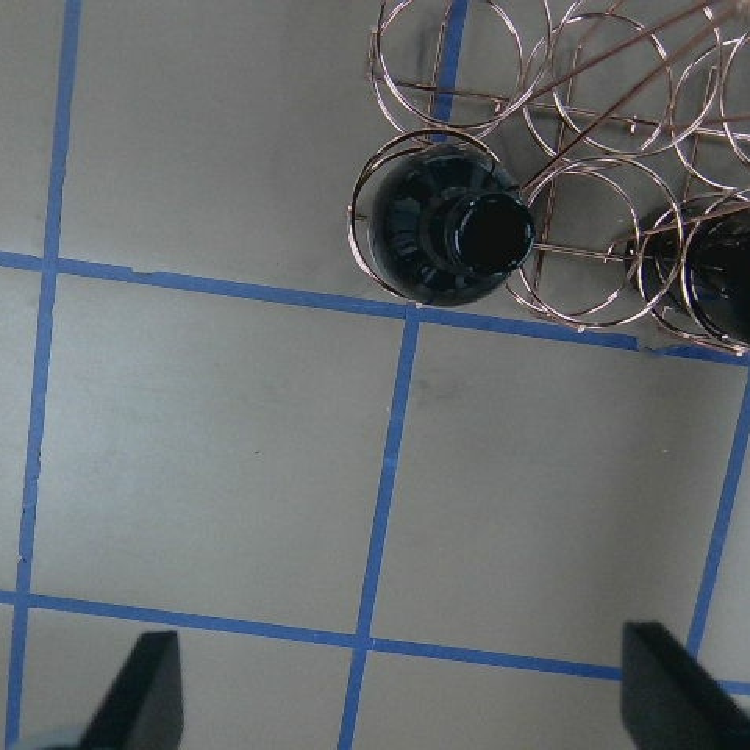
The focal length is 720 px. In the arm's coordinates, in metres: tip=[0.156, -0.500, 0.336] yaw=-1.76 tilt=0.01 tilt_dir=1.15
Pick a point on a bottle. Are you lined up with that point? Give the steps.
Bottle: at (452, 225)
Spot straight below the gripper: (364, 414)
Offset right in the image ≈ 0.024 m
Offset up in the image ≈ 0.099 m
Image right, in the arm's axes = (cos(yaw), sin(yaw)) = (cos(-1.76), sin(-1.76)) = (-0.188, -0.982)
Image up, in the arm's axes = (-sin(yaw), cos(yaw)) = (0.982, -0.188)
Move = offset right · image right + offset up · image up = 0.024 · (-0.188, -0.982) + 0.099 · (0.982, -0.188) = (0.093, -0.042) m
Goal = tip + move = (0.156, -0.500) + (0.093, -0.042) = (0.249, -0.542) m
Distance to move = √(0.093² + (-0.042)²) = 0.102 m
Lined up (within 0.02 m)? 0.102 ≥ 0.02, so no
